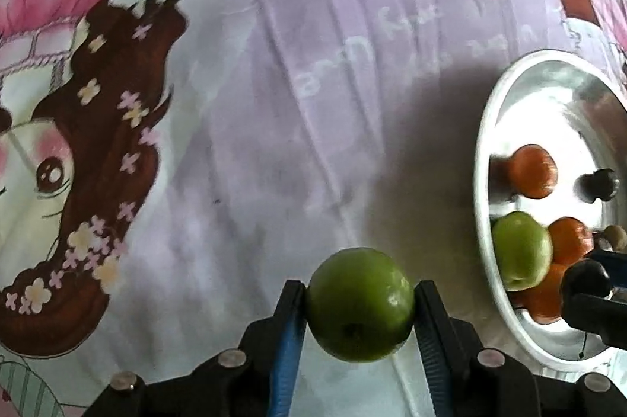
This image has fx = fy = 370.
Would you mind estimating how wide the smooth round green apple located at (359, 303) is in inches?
1.3 inches.
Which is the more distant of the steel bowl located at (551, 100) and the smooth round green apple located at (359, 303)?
The steel bowl.
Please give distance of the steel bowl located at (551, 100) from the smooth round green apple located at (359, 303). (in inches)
10.0 inches.
